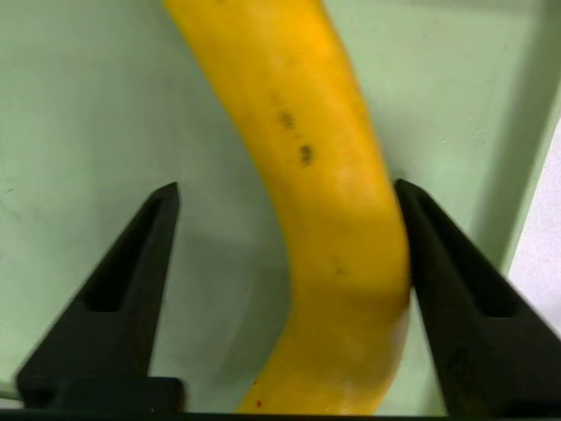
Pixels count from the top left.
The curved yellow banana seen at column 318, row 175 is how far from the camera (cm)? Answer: 8.5cm
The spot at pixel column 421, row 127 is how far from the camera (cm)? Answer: 12.1cm
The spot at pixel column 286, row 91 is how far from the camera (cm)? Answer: 8.6cm
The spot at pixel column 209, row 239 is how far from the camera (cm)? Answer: 13.0cm
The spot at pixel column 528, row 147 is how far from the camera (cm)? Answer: 12.1cm
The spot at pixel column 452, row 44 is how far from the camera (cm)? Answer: 11.5cm
